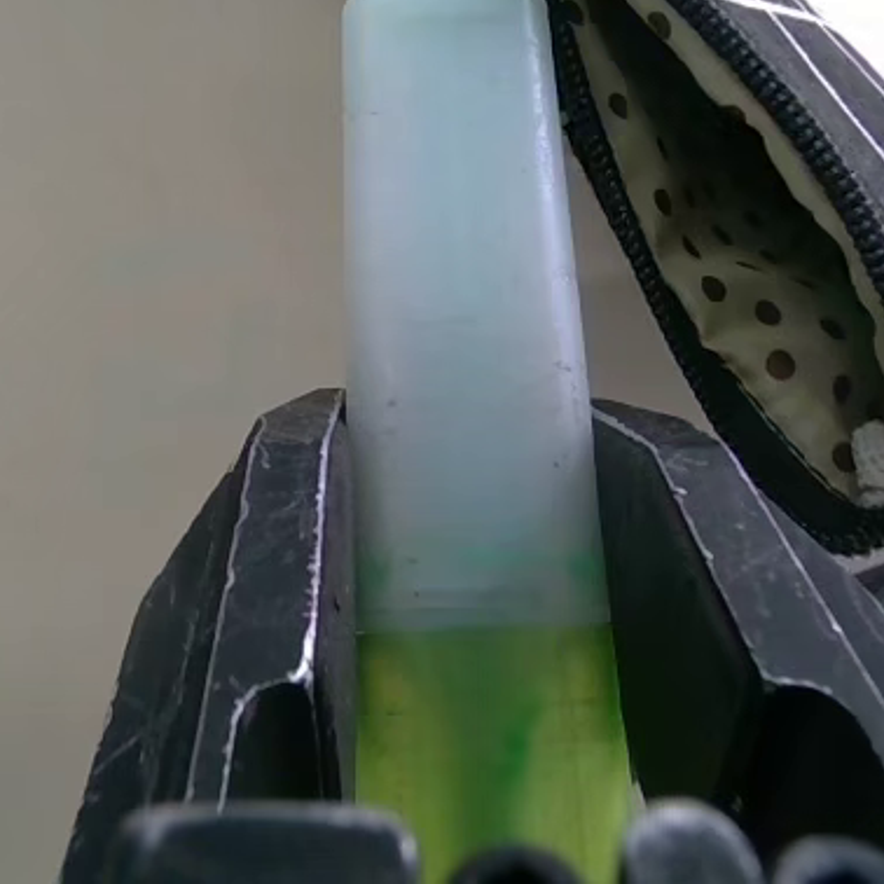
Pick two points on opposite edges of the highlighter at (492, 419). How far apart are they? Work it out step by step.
True size ≈ 2.3 cm
Edge pixels: (347, 422), (590, 417)
Size in pixels = √((590 - 347)² + (422 - 417)²) = 243 px
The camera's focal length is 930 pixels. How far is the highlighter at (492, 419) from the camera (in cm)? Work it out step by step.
Depth = focal length × true size / size in pixels = 930 × 2.3 / 243 = 8.8 cm
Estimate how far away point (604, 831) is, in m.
0.08
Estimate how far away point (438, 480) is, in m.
0.08
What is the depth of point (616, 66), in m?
0.12
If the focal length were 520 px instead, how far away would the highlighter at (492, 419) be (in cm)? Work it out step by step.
Depth = focal length × true size / size in pixels = 520 × 2.3 / 243 = 4.9 cm
